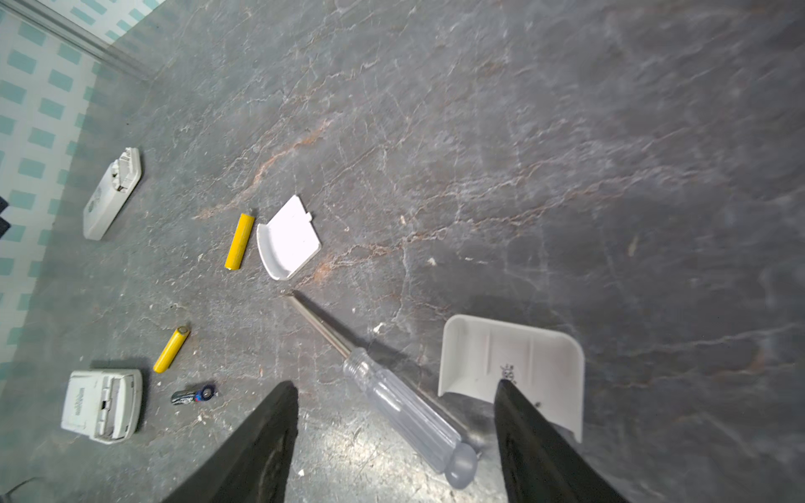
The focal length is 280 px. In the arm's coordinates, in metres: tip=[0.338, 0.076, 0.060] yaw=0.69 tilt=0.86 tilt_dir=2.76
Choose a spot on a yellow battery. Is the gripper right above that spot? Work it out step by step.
Yellow battery: pixel (239, 241)
Going straight down, the gripper lands at: (438, 379)
Gap right in the picture ≈ -0.164 m
Gap up in the picture ≈ 0.083 m
Picture right, in the arm's axes = (cos(yaw), sin(yaw)) = (cos(0.69), sin(0.69)) = (0.771, 0.637)
Picture up, in the arm's axes = (-sin(yaw), cos(yaw)) = (-0.637, 0.771)
Move = gap right * picture right + gap up * picture up = -0.164 * (0.771, 0.637) + 0.083 * (-0.637, 0.771) = (-0.179, -0.040) m
Target = tip + move = (0.338, 0.076) + (-0.179, -0.040) = (0.159, 0.036) m
Length of the move = sqrt((-0.179)^2 + (-0.040)^2) = 0.183 m
Lined up (within 0.02 m)? 0.183 >= 0.02, so no
